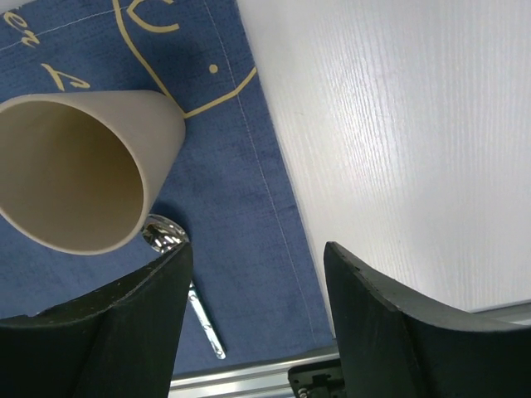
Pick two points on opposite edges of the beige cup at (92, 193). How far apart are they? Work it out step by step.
Real size ≈ 8.9 cm
Edge pixels: (92, 92), (92, 254)
Size in the image = 254 − 92 = 162 px
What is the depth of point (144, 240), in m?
0.327
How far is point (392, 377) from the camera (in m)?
0.073
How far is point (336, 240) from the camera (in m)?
0.321
